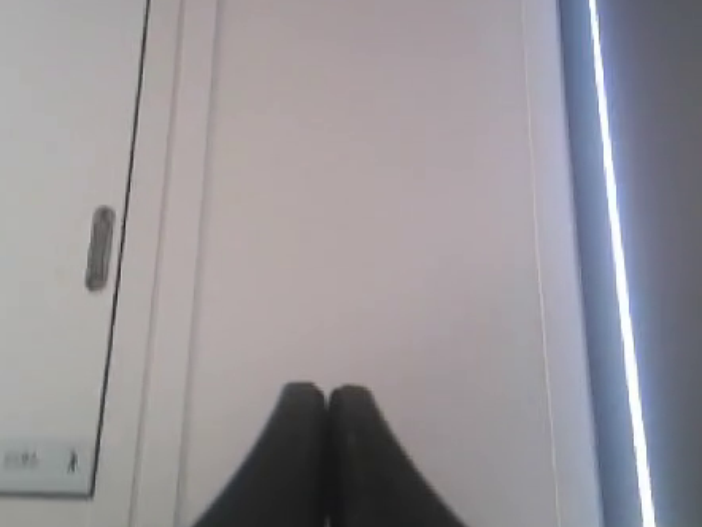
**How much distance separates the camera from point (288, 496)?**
Roughly 3.3 inches

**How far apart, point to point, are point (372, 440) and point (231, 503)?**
Roughly 0.9 inches

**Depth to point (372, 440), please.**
Roughly 3.8 inches

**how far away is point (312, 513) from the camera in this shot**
Roughly 3.5 inches

